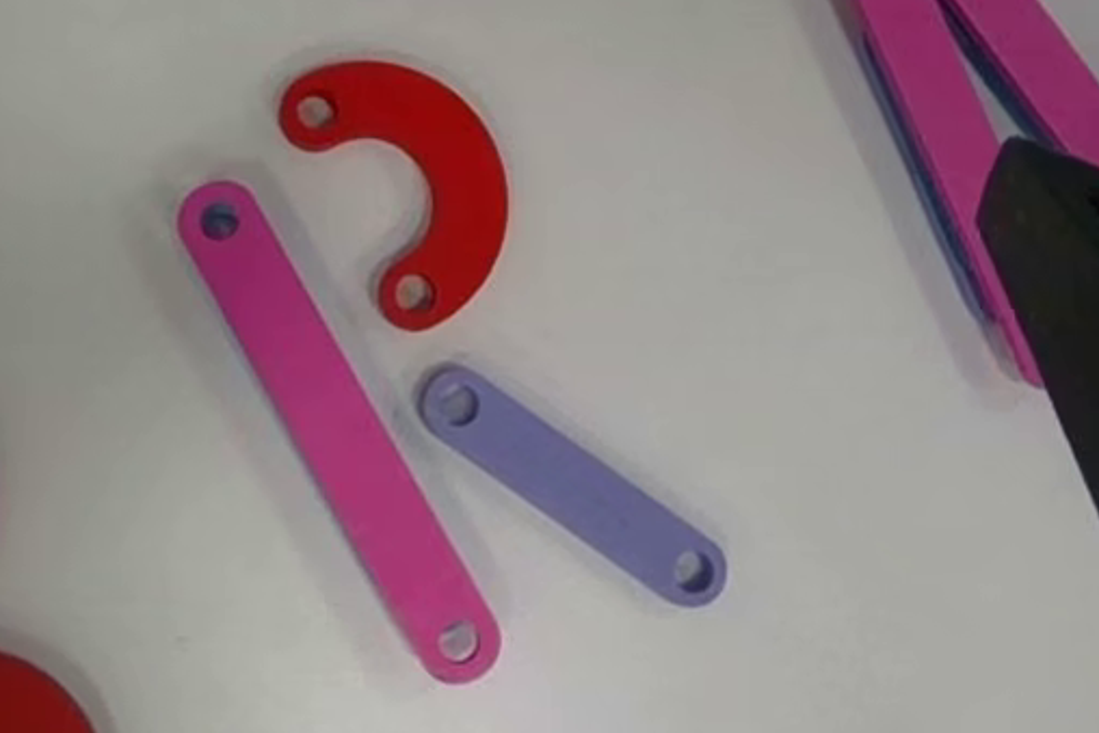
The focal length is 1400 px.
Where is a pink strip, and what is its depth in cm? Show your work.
Pixel: (390, 524)
Edge pixels: (199, 189), (476, 676)
Apparent span = sqrt((476 - 199)^2 + (676 - 189)^2) = 560 px
True span: about 13.2 cm
Distance from the camera = focal length * true span / apparent span = 1400 * 13.2 / 560 = 33.0 cm
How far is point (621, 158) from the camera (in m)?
0.357
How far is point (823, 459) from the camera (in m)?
0.354
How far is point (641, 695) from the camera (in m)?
0.341
